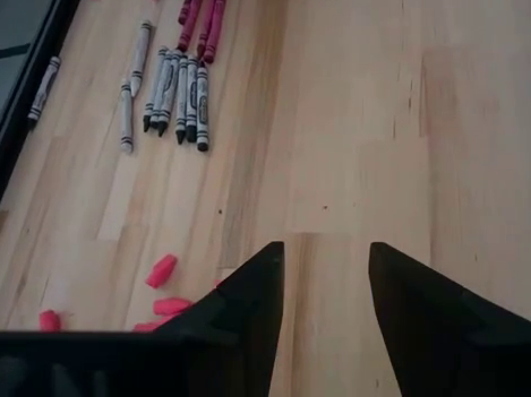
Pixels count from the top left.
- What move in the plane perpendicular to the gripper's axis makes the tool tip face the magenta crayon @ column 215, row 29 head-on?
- Left by 0.088 m / up by 0.085 m
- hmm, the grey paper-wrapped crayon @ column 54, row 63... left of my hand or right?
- Left
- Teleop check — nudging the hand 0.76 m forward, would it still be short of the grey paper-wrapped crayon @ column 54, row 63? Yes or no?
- No
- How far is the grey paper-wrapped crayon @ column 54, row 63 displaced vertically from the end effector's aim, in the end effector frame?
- Up by 0.057 m
